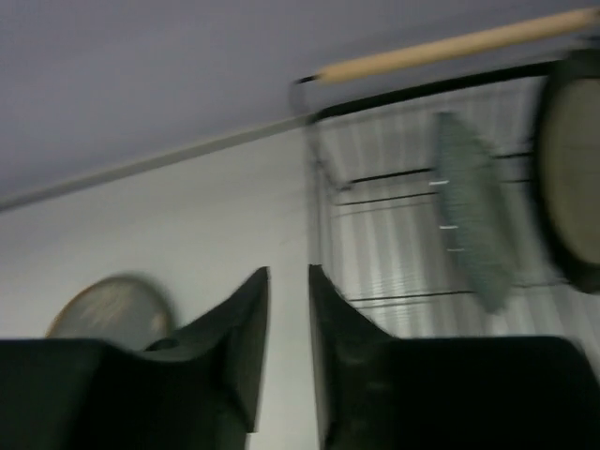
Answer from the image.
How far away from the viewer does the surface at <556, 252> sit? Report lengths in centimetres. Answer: 41.6 cm
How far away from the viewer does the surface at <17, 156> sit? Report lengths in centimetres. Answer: 62.2 cm
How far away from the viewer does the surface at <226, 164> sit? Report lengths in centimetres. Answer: 61.8 cm
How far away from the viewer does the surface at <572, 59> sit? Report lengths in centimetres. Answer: 36.7 cm
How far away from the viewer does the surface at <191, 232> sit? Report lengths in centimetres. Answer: 57.9 cm
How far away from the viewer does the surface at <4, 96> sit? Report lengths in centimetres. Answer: 50.9 cm
